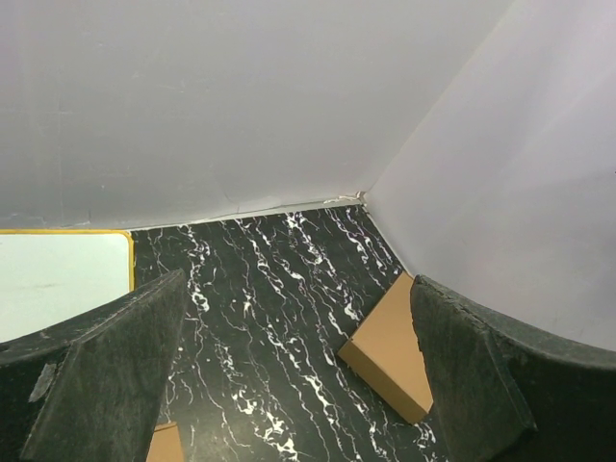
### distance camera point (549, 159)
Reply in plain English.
74 cm from the camera.

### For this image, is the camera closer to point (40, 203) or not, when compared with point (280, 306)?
Yes.

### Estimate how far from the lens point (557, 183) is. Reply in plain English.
It's roughly 73 cm from the lens.

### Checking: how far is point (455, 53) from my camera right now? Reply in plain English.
Close to 84 cm.

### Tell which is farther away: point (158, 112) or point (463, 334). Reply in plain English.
My answer is point (158, 112).

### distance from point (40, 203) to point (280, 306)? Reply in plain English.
46 cm

